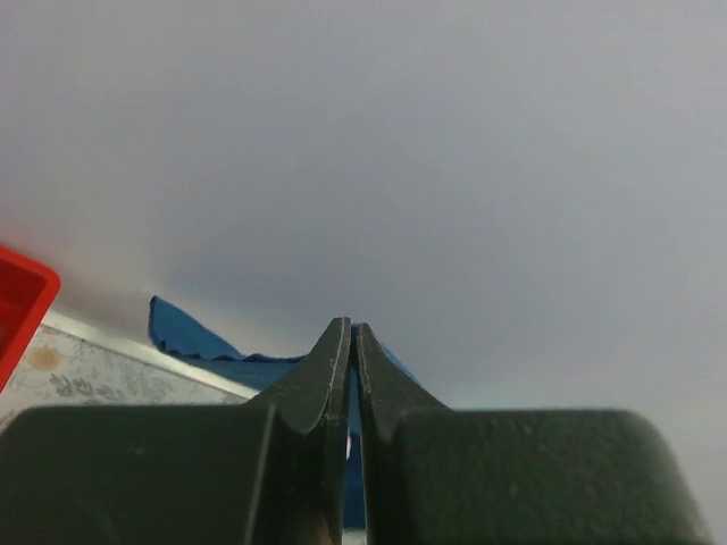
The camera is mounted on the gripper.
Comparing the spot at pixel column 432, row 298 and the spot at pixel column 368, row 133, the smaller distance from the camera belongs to the spot at pixel column 368, row 133.
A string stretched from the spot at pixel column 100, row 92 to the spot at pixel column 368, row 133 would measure 0.205 m.
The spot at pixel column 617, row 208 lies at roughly 0.413 m from the camera.
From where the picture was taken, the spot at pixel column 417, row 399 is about 0.083 m away.
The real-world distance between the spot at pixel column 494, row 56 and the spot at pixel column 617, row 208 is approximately 0.204 m.
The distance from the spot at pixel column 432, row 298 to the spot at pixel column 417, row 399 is 0.450 m.
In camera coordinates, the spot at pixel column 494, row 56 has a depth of 0.307 m.
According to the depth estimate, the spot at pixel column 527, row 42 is 0.299 m from the camera.
